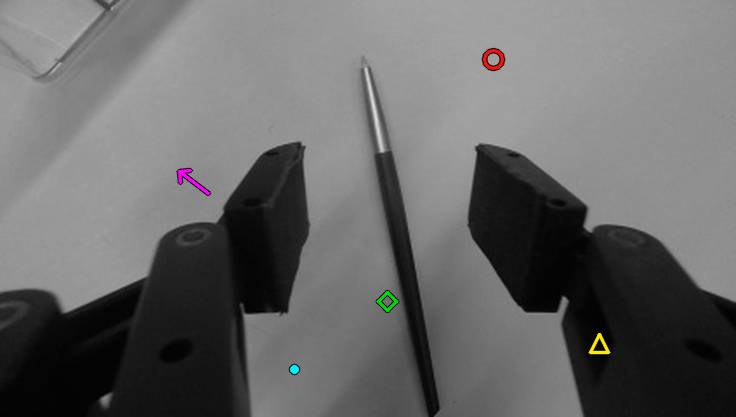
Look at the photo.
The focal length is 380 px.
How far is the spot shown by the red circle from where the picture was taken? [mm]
155 mm.

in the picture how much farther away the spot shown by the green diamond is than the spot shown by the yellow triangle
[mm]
Estimated 87 mm.

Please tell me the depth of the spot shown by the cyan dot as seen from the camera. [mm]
It's roughly 155 mm from the lens.

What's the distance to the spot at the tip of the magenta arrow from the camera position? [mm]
Around 157 mm.

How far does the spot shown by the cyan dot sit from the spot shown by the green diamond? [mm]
48 mm

